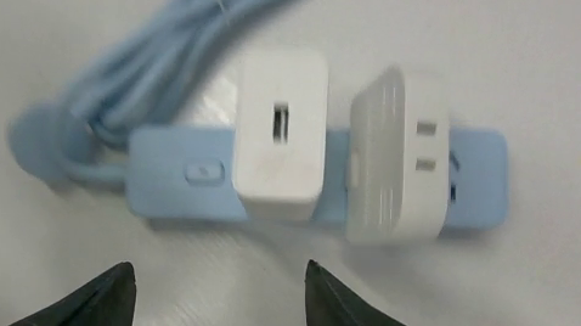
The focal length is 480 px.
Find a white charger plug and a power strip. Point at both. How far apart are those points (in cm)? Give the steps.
White charger plug: at (282, 94), depth ≈ 15.7 cm
Power strip: at (180, 167), depth ≈ 21.9 cm
Difference across the image ≈ 4.4 cm
Depth difference = 21.9 - 15.7 = 6.2 cm
Total distance = √(difference across the image² + depth difference²) = √(4.4² + 6.2²) = 7.6 cm
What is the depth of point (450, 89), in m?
0.232
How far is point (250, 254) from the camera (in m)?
0.239
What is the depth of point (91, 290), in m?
0.119
